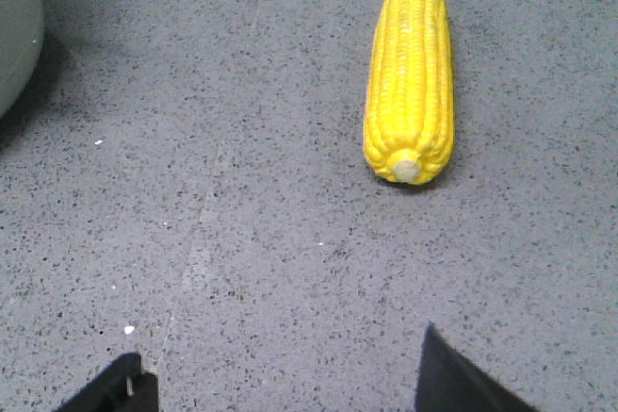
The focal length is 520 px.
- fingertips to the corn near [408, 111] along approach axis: 18.8 centimetres
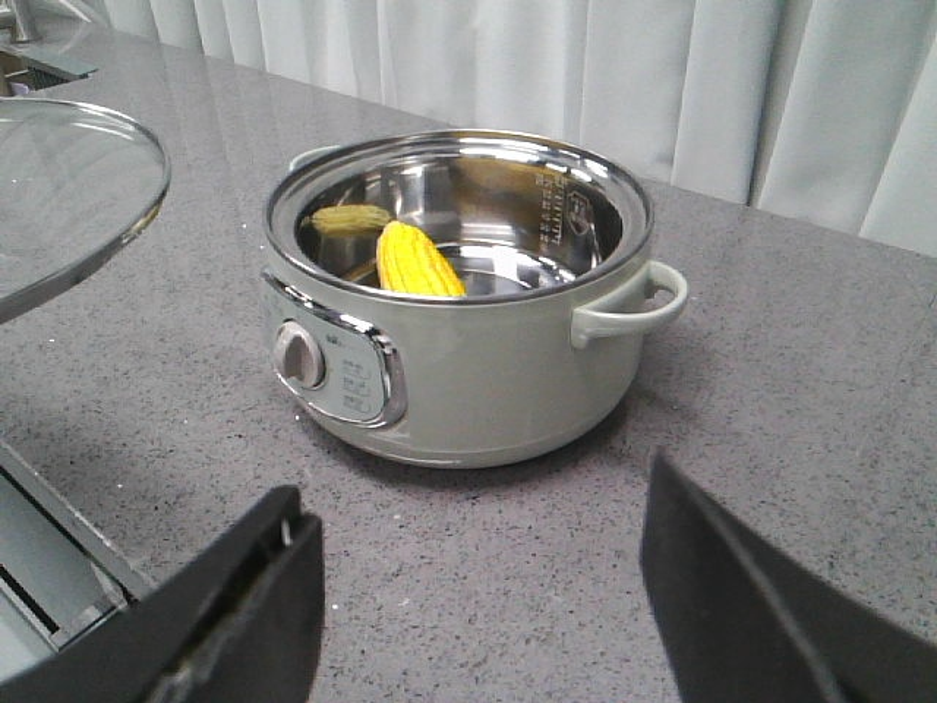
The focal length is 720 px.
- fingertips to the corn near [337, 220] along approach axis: 39.5 centimetres
